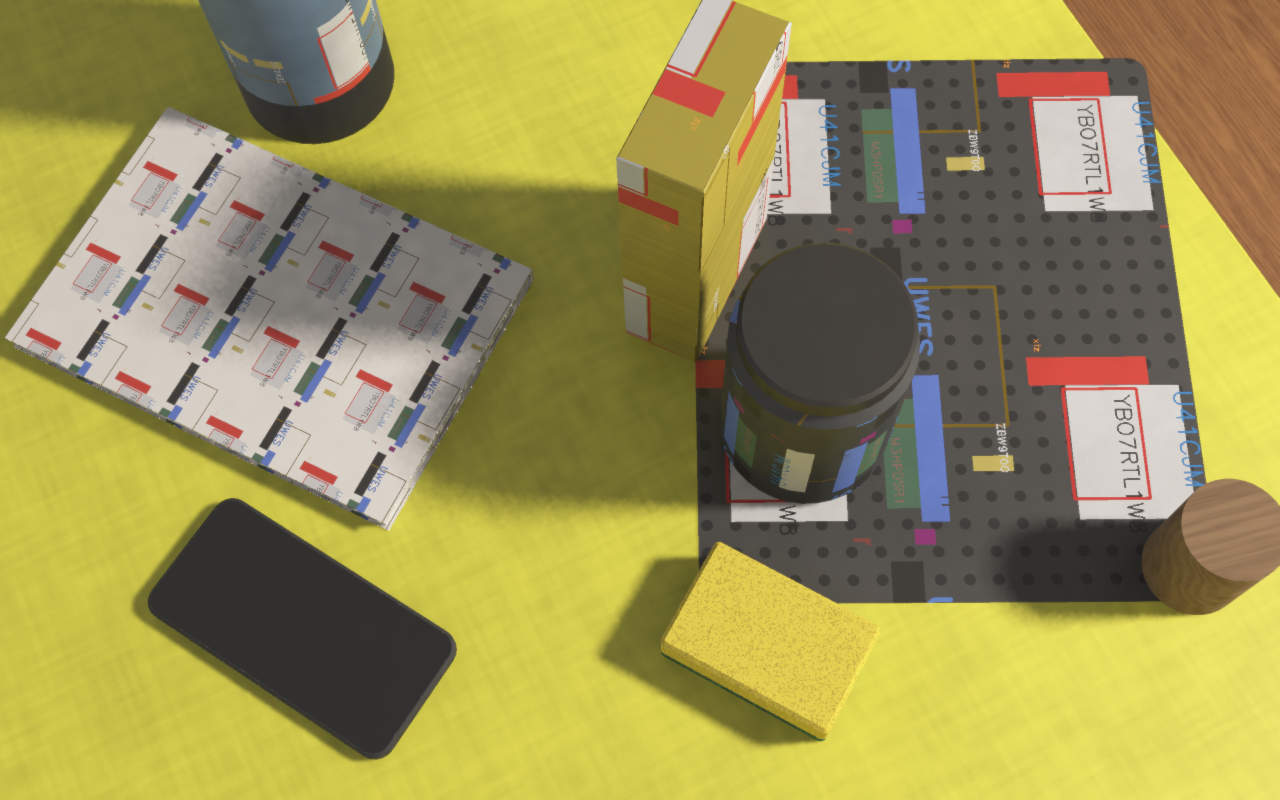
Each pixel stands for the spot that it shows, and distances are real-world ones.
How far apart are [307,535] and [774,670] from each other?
0.248 metres

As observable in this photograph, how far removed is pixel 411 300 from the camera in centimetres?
82.5

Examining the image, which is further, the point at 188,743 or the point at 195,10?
the point at 195,10

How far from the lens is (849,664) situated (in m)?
0.736

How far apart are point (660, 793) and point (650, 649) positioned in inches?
2.76

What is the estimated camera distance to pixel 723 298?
0.822m

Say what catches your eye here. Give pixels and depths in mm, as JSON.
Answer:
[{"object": "jar", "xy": [816, 371], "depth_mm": 675}, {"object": "box", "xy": [700, 173], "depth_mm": 656}]

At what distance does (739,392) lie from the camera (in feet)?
2.318

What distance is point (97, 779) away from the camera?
0.747 metres

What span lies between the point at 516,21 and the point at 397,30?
70 mm

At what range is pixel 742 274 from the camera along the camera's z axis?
84.2cm

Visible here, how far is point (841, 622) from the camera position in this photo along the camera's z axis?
0.743m

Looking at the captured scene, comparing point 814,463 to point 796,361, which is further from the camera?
point 814,463

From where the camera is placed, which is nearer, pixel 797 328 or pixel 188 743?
pixel 797 328

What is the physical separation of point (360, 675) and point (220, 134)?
0.319 metres

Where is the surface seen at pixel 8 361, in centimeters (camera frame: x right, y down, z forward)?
(-33.9, -2.1, 83.0)

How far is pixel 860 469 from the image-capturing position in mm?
758

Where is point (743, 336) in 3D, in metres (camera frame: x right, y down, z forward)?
(0.046, -0.028, 0.682)
